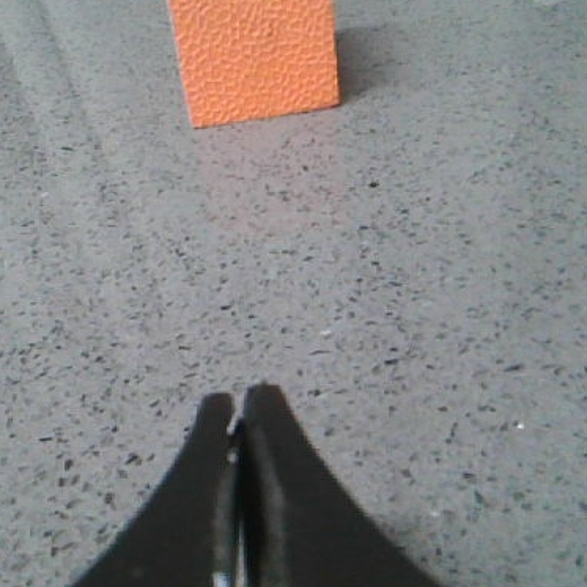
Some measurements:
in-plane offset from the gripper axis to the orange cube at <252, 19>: Right: 0.1 cm, then up: 4.5 cm.
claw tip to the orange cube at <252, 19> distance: 20.3 cm.
